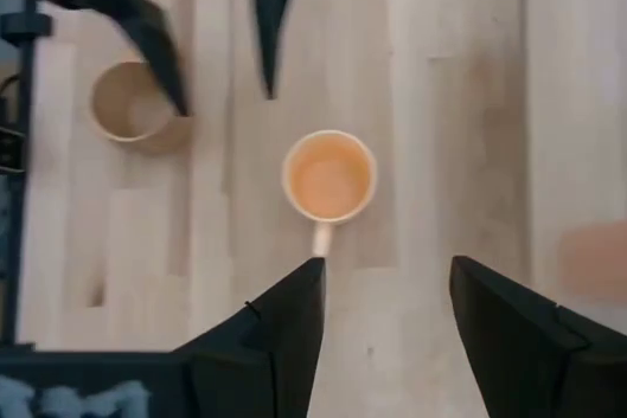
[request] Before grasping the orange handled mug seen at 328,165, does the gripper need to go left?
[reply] yes
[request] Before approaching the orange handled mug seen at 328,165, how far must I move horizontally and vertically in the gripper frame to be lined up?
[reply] 3.6 cm to the left / 5.2 cm down
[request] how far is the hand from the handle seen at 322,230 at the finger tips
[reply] 25.3 cm
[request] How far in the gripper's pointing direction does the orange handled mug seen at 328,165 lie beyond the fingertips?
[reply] 32.7 cm
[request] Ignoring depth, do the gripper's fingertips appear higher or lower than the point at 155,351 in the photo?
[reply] higher
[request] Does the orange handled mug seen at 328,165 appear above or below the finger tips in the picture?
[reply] above
